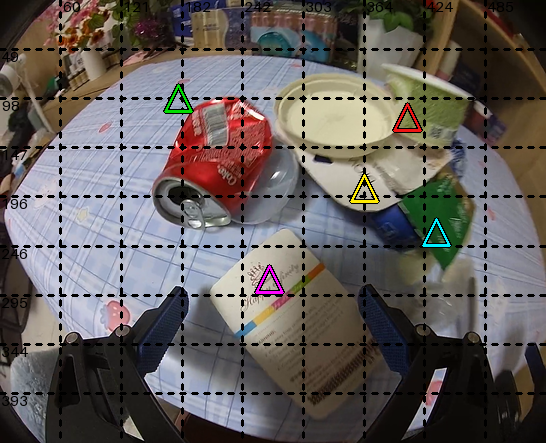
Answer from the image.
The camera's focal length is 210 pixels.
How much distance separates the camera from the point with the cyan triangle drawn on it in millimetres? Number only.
103
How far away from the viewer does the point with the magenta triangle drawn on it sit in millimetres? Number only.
124
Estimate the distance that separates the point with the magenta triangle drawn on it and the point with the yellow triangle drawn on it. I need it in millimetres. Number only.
83
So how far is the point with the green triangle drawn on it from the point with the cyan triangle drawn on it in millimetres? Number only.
354
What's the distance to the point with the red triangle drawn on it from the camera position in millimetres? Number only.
122
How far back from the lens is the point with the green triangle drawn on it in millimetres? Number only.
256
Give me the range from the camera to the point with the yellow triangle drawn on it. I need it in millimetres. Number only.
123
